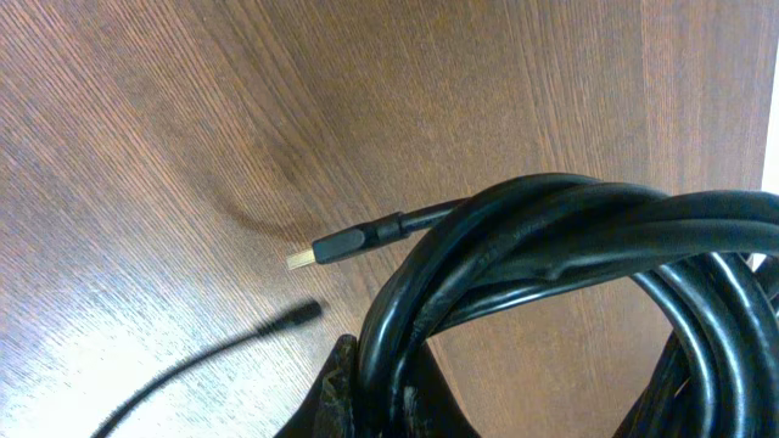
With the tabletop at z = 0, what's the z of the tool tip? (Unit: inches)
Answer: I'd estimate 6.7 in.
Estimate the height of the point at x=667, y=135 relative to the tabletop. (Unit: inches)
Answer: Its height is 0.0 in.
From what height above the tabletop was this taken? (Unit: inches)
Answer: It's 9.4 in up.
